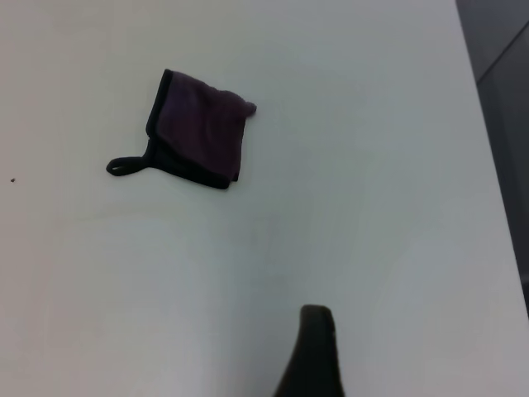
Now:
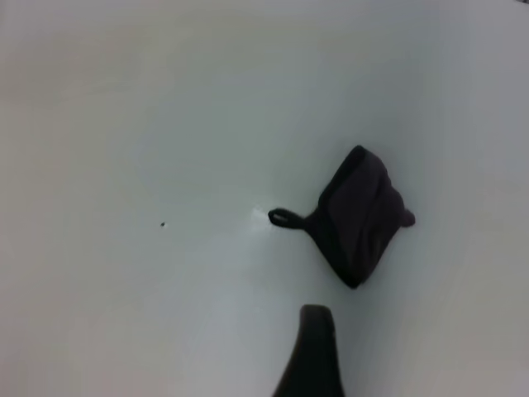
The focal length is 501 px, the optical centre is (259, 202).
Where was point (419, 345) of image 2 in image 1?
[303, 230]
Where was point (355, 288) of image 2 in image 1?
[227, 188]
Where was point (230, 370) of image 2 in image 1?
[116, 305]
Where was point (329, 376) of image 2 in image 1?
on the gripper
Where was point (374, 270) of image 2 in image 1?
[241, 172]
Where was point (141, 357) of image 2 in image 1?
[11, 318]
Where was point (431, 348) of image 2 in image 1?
[315, 230]
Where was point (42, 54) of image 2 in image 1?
out of view
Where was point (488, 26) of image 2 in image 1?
out of view
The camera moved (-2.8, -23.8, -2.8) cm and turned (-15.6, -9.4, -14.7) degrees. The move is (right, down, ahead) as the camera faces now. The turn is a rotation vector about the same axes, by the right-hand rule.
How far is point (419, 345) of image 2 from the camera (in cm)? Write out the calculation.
Same point in image 1: (303, 230)
Lens distortion: small
Without the rotation = (303, 230) rotated by (15.6, 9.4, 14.7) degrees = (398, 114)
Shift in y = 114 - 345 = -231 px
Pixels from centre = 114 - 202 = -88 px
Depth = (focal length * move down - pixels from centre * move ahead) / shift = (501 * (-23.8) - (-88) * (-2.8)) / (-231) = (-11923.8 - 246.4) / (-231) = -12170.2 / (-231) = 52.7 cm
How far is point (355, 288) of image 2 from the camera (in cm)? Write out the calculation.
Same point in image 1: (227, 188)
Lens distortion: small
Without the rotation = (227, 188) rotated by (15.6, 9.4, 14.7) degrees = (332, 50)
Shift in y = 50 - 288 = -238 px
Pixels from centre = 50 - 202 = -152 px
Depth = (focal length * move down - pixels from centre * move ahead) / shift = (501 * (-23.8) - (-152) * (-2.8)) / (-238) = (-11923.8 - 425.6) / (-238) = -12349.4 / (-238) = 51.9 cm
